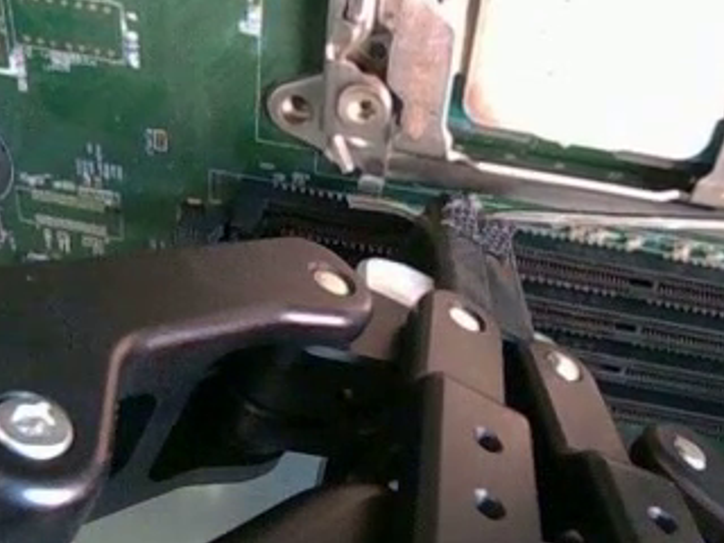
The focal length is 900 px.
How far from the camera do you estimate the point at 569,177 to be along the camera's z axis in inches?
5.75

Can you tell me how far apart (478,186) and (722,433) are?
0.074 meters

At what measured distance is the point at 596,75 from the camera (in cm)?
13.3

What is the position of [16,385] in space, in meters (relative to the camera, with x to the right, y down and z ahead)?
(-0.029, 0.010, 0.075)

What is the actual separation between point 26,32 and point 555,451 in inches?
4.48

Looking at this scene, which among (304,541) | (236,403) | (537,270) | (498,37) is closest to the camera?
(304,541)

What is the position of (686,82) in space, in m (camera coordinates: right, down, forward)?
(0.048, -0.028, 0.132)

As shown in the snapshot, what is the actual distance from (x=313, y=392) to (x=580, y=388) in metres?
0.038

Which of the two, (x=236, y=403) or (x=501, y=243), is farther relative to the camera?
(x=501, y=243)

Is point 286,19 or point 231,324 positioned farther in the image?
point 286,19

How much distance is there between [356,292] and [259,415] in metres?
0.020

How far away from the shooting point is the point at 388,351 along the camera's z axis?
0.115 m

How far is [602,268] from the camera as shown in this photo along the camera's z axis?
15.8 cm

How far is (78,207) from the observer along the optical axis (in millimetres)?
176

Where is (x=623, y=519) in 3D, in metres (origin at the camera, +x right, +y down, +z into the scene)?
(0.027, 0.026, 0.090)

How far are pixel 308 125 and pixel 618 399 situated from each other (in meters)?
0.081

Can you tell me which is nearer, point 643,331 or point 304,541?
point 304,541

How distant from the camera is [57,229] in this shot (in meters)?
0.181

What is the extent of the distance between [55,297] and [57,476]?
2.4 centimetres

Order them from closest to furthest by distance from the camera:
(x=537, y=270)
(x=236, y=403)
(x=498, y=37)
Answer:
1. (x=236, y=403)
2. (x=498, y=37)
3. (x=537, y=270)

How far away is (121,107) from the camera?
0.161 metres

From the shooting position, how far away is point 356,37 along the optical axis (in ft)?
0.459

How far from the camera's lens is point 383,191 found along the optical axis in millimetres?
159
